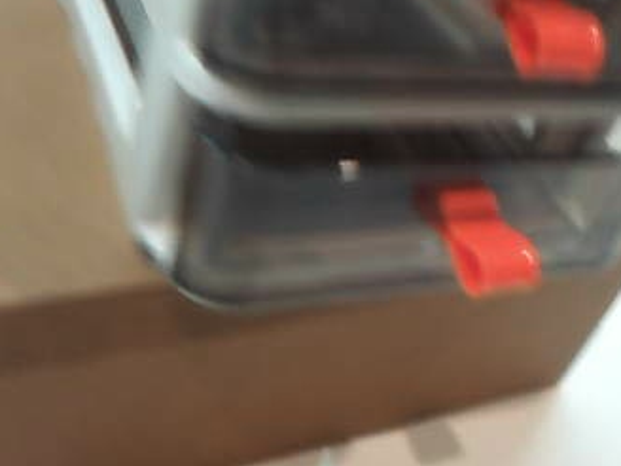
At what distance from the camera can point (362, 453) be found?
0.287m

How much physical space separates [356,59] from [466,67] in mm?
26

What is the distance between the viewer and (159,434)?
0.236 m

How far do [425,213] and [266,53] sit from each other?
6.0cm

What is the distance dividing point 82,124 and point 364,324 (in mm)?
94

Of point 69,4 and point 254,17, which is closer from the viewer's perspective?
point 254,17

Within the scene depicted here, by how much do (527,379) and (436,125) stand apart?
15.2 centimetres

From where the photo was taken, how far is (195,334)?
0.210 meters

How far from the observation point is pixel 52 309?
0.609ft

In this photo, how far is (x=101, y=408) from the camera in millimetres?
215

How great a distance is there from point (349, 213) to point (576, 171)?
0.062m

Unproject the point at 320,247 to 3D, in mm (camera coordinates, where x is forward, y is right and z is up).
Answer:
(197, 2, -3)

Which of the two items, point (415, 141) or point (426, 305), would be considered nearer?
point (415, 141)

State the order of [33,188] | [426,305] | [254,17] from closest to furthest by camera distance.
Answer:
[254,17]
[33,188]
[426,305]

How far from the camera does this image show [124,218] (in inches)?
8.18

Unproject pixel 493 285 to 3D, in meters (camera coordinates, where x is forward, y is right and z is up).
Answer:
(0.184, 0.039, -0.011)

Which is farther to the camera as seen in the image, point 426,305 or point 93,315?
point 426,305

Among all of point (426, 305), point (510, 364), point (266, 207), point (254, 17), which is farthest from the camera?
point (510, 364)

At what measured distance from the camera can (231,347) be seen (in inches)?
8.69

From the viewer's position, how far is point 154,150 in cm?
18.5

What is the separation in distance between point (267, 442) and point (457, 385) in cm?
7.1

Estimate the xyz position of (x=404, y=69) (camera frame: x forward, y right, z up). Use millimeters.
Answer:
(173, 19, 33)

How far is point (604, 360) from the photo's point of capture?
0.352 m
